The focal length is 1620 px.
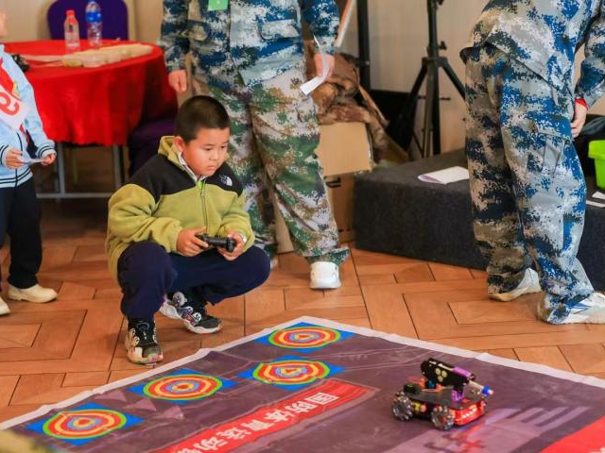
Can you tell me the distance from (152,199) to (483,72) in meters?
0.97

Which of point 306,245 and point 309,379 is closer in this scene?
point 309,379

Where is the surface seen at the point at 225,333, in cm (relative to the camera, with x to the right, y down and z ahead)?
(-22, 31, 462)

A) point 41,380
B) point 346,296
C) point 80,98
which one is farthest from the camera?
point 80,98

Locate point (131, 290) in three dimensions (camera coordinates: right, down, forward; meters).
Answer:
(-0.44, 0.17, 4.22)

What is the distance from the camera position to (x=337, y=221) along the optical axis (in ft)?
20.4

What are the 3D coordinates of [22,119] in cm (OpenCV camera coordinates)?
(-84, -32, 488)

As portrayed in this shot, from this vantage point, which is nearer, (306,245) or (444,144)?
(306,245)

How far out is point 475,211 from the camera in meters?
4.81

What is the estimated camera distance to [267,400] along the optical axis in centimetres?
376

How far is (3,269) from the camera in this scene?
587 cm

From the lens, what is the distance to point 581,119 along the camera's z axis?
439 cm

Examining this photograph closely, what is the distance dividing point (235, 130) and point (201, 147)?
1038 mm

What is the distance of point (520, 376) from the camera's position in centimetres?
391

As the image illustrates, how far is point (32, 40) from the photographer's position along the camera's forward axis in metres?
8.99

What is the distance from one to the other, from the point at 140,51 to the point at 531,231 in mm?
2733

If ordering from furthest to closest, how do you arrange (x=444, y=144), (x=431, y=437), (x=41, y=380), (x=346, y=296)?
(x=444, y=144) → (x=346, y=296) → (x=41, y=380) → (x=431, y=437)

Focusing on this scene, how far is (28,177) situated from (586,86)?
5.73ft

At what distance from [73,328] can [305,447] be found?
5.32 feet

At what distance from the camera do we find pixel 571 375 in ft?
12.8

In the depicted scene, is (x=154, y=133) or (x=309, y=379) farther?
(x=154, y=133)

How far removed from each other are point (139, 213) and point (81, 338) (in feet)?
1.89

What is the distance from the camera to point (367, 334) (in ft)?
14.7
